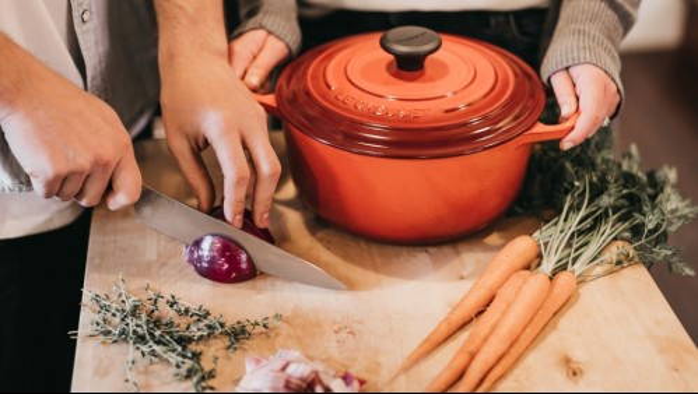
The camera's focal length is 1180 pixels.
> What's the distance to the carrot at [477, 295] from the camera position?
Around 40.9 in
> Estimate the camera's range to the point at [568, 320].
Around 40.4 in
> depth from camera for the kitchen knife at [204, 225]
Around 41.1 in
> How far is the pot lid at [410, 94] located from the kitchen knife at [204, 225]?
Around 8.6 in
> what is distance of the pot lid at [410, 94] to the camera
Around 41.6 in
